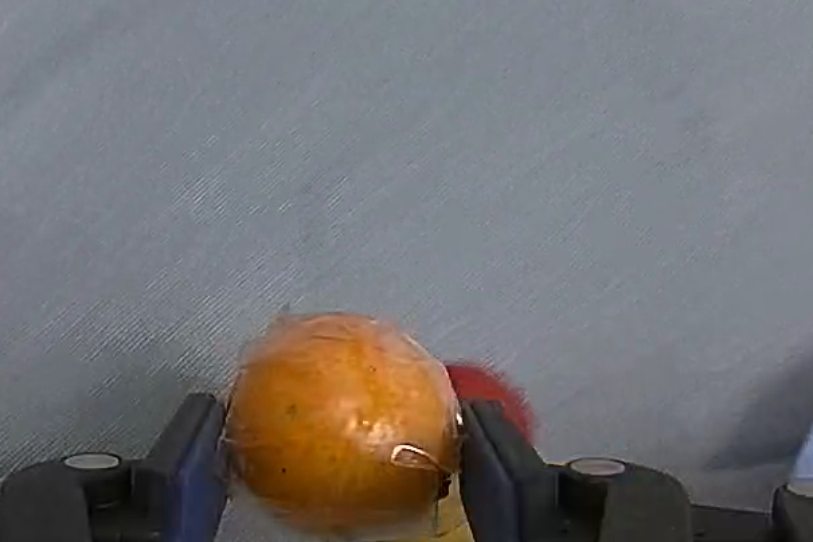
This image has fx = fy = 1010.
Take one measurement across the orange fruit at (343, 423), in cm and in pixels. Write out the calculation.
Physical size ≈ 3.6 cm
Endpoints: (339, 541), (347, 313)
Size in pixels = √((347 - 339)² + (541 - 313)²) = 228 px
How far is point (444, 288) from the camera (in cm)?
28.1
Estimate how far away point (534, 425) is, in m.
0.259
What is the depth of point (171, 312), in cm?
26.3
